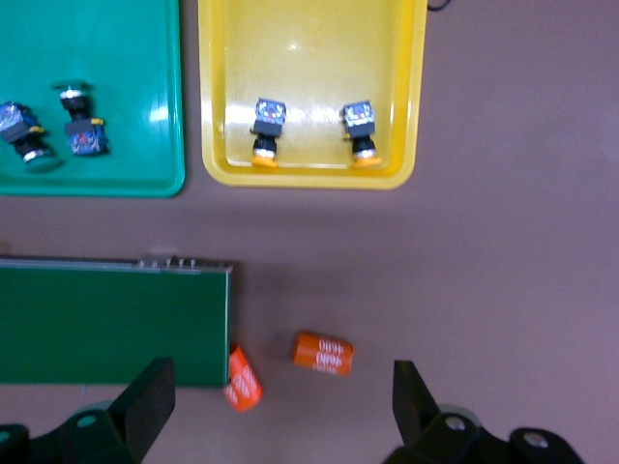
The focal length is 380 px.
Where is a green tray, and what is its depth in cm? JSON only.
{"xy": [117, 45], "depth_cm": 44.9}
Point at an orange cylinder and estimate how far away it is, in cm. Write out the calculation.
Location: (323, 353)
Edge pixels: (293, 347), (351, 359)
Apparent size = √((351 - 293)² + (359 - 347)²) = 59 px
Real size ≈ 8.2 cm
Distance from the camera = focal length × real size / apparent size = 380 × 8.2 / 59 = 52.8 cm
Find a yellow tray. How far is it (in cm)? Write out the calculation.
Location: (314, 55)
Edge pixels: (201, 94), (419, 94)
Apparent size = 419 - 201 = 218 px
Real size ≈ 26.5 cm
Distance from the camera = focal length × real size / apparent size = 380 × 26.5 / 218 = 46.2 cm
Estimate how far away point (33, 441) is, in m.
0.10
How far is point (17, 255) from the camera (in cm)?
48.9
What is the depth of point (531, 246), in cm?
54.1
